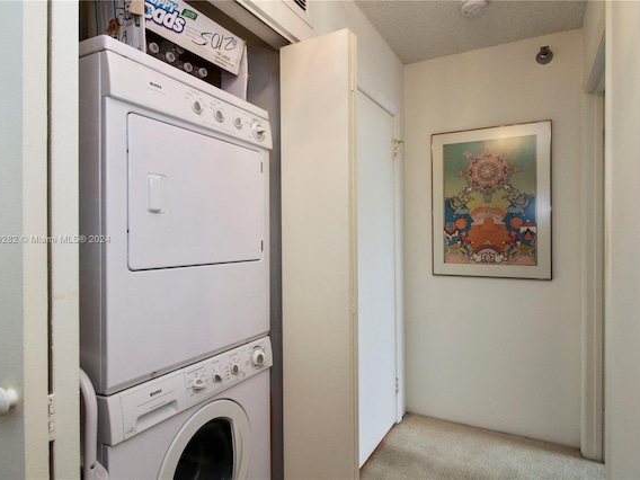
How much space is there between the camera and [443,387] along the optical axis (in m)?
2.67

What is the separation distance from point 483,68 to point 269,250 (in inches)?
79.1

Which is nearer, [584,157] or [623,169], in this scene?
[623,169]

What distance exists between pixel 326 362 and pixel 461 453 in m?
1.37

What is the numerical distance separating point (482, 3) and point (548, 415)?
2.46m

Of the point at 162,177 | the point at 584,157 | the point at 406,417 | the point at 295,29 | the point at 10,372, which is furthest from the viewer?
the point at 406,417

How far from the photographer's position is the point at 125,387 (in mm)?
1028

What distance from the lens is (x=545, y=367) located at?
238 cm

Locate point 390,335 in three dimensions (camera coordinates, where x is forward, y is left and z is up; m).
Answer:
(2.55, -0.48, -0.64)

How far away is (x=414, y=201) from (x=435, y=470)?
1701mm

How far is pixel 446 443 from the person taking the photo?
2.38 m

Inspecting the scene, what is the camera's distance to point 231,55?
4.80ft

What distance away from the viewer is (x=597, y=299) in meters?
2.14

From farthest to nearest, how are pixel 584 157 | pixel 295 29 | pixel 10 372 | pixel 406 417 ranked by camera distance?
pixel 406 417 > pixel 584 157 > pixel 295 29 > pixel 10 372

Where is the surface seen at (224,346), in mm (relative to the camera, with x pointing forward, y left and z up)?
(1358, 339, -380)

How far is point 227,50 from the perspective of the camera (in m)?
1.44

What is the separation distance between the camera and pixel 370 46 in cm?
225

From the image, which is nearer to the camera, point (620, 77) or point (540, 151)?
point (620, 77)

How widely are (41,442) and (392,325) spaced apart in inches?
83.5

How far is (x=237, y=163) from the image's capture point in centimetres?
140

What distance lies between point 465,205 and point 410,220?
396 mm

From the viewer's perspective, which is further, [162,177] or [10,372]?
[162,177]

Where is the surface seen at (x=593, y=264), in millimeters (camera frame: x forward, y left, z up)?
(2169, -1585, -141)
